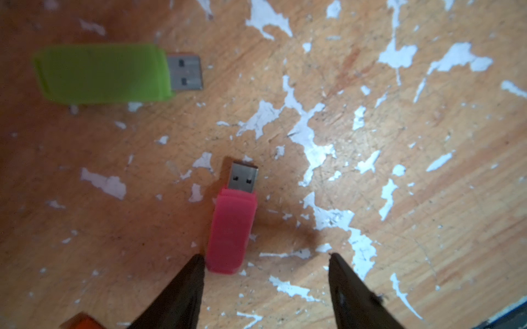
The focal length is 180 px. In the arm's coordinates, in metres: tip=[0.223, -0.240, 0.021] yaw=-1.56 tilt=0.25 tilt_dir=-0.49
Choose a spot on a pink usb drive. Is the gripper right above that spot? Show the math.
Pink usb drive: pixel (231, 225)
Where the gripper would land: (265, 256)
Error right in the picture ≈ -0.017 m
Error up in the picture ≈ 0.024 m
Picture right, in the arm's axes = (cos(yaw), sin(yaw)) = (cos(-1.56), sin(-1.56)) = (0.011, -1.000)
Picture up, in the arm's axes = (-sin(yaw), cos(yaw)) = (1.000, 0.011)
Move = error right × picture right + error up × picture up = -0.017 × (0.011, -1.000) + 0.024 × (1.000, 0.011) = (0.024, 0.017) m
Goal = tip + move = (0.223, -0.240) + (0.024, 0.017) = (0.247, -0.223) m
Distance to move = √(0.024² + 0.017²) = 0.029 m
Lined up (within 0.02 m)? 0.029 ≥ 0.02, so no
